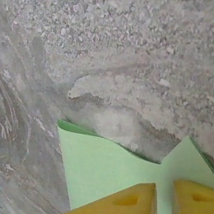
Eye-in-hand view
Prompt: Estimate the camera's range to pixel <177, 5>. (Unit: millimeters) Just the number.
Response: 76

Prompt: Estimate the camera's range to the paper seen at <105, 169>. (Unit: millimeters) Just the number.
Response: 122

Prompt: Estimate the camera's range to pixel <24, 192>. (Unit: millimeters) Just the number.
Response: 205

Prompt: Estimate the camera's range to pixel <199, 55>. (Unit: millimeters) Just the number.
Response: 75

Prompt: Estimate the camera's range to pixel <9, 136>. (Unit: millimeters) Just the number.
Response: 197

